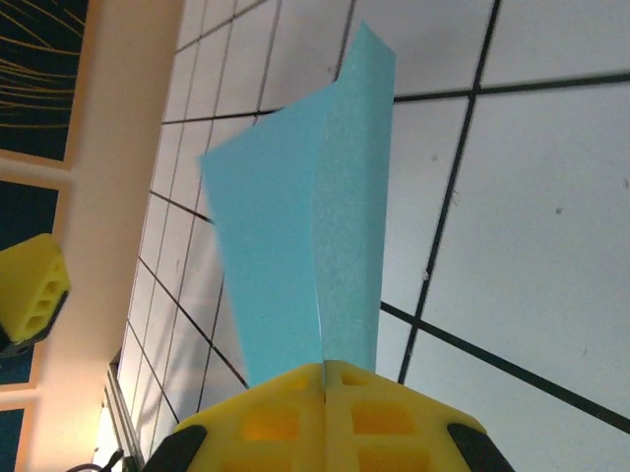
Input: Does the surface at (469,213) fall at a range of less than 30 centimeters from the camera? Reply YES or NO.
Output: YES
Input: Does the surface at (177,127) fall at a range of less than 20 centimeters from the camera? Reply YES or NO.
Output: NO
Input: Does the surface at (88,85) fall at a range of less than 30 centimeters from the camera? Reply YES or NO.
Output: NO
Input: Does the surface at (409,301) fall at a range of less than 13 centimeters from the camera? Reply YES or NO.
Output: NO
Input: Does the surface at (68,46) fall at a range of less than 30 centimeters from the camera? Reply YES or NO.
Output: NO
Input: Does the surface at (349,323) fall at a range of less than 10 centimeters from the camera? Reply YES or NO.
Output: NO
